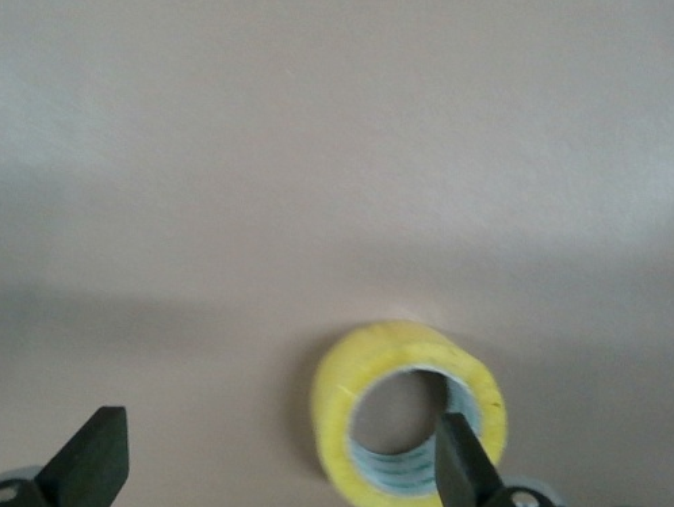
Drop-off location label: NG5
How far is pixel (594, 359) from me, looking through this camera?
0.370 m.
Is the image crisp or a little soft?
The image is a little soft and grainy.
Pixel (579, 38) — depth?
0.343 m.
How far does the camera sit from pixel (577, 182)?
0.354 m.
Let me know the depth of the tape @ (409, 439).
0.355 m.
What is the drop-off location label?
NG5
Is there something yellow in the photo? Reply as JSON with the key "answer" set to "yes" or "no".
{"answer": "yes"}
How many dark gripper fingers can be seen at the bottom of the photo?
Two
